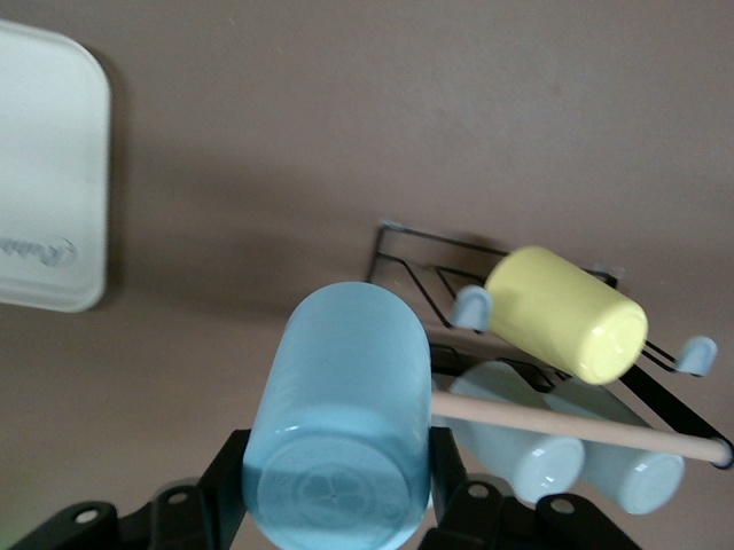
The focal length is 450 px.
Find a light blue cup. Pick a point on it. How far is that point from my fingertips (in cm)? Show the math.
Where the fingertips would meet: at (342, 447), depth: about 16.4 cm
Light blue cup: at (337, 476), depth: about 12.2 cm
Forward = object depth - fingertip depth = 12.2 - 16.4 = -4.2 cm
Right of the fingertips: about 0.1 cm
Down from the fingertips: about -0.8 cm
Distance = sqrt(forward^2 + right^2 + down^2) = sqrt((-4.2)^2 + 0.1^2 + (-0.8)^2) = 4.3 cm
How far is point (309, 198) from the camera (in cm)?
38.3
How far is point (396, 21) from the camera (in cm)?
34.2
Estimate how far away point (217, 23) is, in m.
0.334
